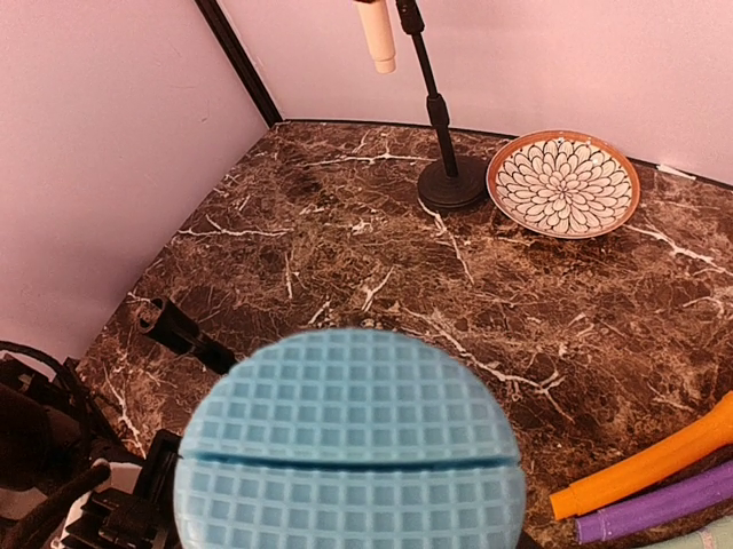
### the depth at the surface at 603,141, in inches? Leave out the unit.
17.8

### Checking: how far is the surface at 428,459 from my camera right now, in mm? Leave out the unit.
61

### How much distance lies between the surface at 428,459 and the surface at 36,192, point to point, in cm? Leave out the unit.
75.4

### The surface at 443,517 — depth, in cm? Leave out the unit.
5.4

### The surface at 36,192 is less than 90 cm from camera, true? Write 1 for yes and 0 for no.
1

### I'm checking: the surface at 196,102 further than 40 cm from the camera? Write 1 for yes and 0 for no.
1

